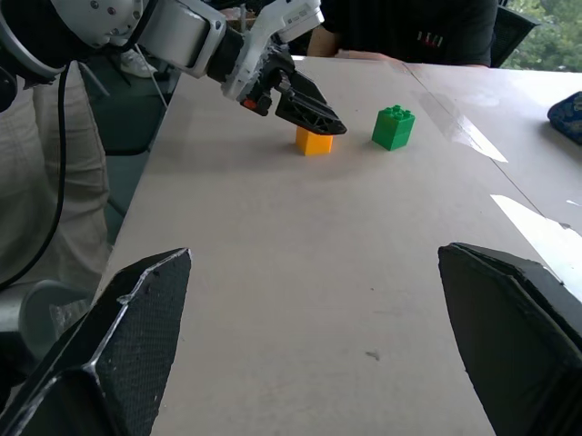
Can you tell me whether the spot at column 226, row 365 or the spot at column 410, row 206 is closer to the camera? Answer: The spot at column 226, row 365.
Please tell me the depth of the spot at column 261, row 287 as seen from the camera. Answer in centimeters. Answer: About 24.7 cm.
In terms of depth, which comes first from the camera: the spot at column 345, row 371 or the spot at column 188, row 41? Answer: The spot at column 345, row 371.
